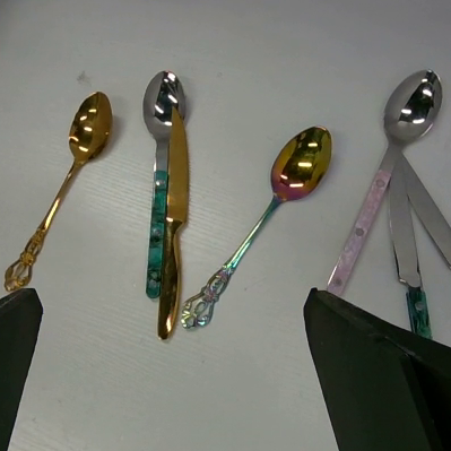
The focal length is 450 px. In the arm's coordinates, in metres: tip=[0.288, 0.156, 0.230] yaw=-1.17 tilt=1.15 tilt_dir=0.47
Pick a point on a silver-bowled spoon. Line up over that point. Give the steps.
Silver-bowled spoon: pixel (159, 183)
Spot straight below the gripper: (216, 341)
Offset right in the image: about -0.045 m
Offset up in the image: about 0.139 m
Image right, in the arm's axes = (cos(yaw), sin(yaw)) = (cos(-1.17), sin(-1.17)) = (0.390, -0.921)
Image up, in the arm's axes = (-sin(yaw), cos(yaw)) = (0.921, 0.390)
Move = offset right * image right + offset up * image up = -0.045 * (0.390, -0.921) + 0.139 * (0.921, 0.390) = (0.110, 0.096) m
Target = tip + move = (0.288, 0.156) + (0.110, 0.096) = (0.398, 0.252) m
Length of the move = sqrt(0.110^2 + 0.096^2) = 0.146 m
Lined up to begin with (within 0.02 m)? 0.146 >= 0.02, so no
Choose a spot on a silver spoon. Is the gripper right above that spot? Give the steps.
Silver spoon: pixel (376, 183)
Spot straight below the gripper: (216, 341)
Offset right in the image: about 0.141 m
Offset up in the image: about 0.127 m
Image right, in the arm's axes = (cos(yaw), sin(yaw)) = (cos(-1.17), sin(-1.17)) = (0.390, -0.921)
Image up, in the arm's axes = (-sin(yaw), cos(yaw)) = (0.921, 0.390)
Move = offset right * image right + offset up * image up = 0.141 * (0.390, -0.921) + 0.127 * (0.921, 0.390) = (0.172, -0.080) m
Target = tip + move = (0.288, 0.156) + (0.172, -0.080) = (0.460, 0.076) m
Length of the move = sqrt(0.172^2 + (-0.080)^2) = 0.190 m
Lined up (within 0.02 m)? 0.190 >= 0.02, so no
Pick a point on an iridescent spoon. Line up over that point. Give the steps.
Iridescent spoon: pixel (263, 222)
Spot straight below the gripper: (216, 341)
Offset right in the image: about 0.044 m
Offset up in the image: about 0.100 m
Image right, in the arm's axes = (cos(yaw), sin(yaw)) = (cos(-1.17), sin(-1.17)) = (0.390, -0.921)
Image up, in the arm's axes = (-sin(yaw), cos(yaw)) = (0.921, 0.390)
Move = offset right * image right + offset up * image up = 0.044 * (0.390, -0.921) + 0.100 * (0.921, 0.390) = (0.109, -0.002) m
Target = tip + move = (0.288, 0.156) + (0.109, -0.002) = (0.397, 0.154) m
Length of the move = sqrt(0.109^2 + (-0.002)^2) = 0.109 m
Lined up to begin with (within 0.02 m)? 0.109 >= 0.02, so no
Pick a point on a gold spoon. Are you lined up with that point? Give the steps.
Gold spoon: pixel (62, 183)
Spot straight below the gripper: (216, 341)
Offset right in the image: about -0.143 m
Offset up in the image: about 0.151 m
Image right, in the arm's axes = (cos(yaw), sin(yaw)) = (cos(-1.17), sin(-1.17)) = (0.390, -0.921)
Image up, in the arm's axes = (-sin(yaw), cos(yaw)) = (0.921, 0.390)
Move = offset right * image right + offset up * image up = -0.143 * (0.390, -0.921) + 0.151 * (0.921, 0.390) = (0.083, 0.191) m
Target = tip + move = (0.288, 0.156) + (0.083, 0.191) = (0.371, 0.347) m
Length of the move = sqrt(0.083^2 + 0.191^2) = 0.208 m
Lined up (within 0.02 m)? 0.208 >= 0.02, so no
